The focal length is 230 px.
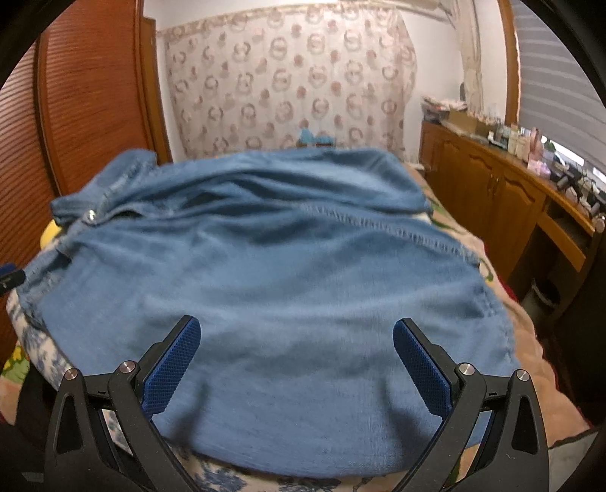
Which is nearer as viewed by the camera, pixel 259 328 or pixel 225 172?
pixel 259 328

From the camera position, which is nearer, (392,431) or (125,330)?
(392,431)

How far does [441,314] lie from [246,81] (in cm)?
215.8

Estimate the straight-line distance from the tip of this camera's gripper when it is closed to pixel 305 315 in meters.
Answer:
0.019

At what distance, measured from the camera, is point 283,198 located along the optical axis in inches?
9.97

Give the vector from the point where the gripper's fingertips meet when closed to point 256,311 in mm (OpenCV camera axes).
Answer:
(-29, 5, 25)

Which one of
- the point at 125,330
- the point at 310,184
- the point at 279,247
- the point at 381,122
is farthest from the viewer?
the point at 381,122

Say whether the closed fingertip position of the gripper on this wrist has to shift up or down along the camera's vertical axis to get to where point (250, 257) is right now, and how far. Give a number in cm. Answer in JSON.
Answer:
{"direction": "up", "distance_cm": 3.1}

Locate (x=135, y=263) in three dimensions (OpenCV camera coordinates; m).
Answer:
(-0.157, 0.013, 0.188)

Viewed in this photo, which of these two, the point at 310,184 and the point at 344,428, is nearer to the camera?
the point at 344,428

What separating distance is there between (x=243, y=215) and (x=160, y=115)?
7.441 ft

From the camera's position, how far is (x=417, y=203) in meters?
0.254

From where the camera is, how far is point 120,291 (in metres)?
0.157

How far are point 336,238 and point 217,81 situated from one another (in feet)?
7.083

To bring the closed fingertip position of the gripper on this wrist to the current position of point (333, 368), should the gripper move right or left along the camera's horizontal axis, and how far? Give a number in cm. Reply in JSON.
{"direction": "right", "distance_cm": 2.0}

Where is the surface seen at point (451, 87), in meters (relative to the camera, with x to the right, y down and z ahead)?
(1.403, -1.480, 1.361)

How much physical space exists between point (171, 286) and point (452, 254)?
24.8cm

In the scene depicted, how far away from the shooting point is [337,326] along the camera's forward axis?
138mm

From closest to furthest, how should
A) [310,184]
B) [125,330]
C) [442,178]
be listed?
[125,330] < [310,184] < [442,178]

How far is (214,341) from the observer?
0.130 metres

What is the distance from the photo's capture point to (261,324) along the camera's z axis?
143 mm

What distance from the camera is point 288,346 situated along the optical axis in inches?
5.11

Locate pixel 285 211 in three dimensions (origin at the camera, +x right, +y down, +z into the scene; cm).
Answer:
(-1.1, -3.7, 22.0)

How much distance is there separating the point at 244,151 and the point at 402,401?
2233 millimetres

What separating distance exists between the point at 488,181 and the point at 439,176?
638 millimetres

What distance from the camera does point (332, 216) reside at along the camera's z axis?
8.50 inches

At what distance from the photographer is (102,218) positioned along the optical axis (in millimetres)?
257
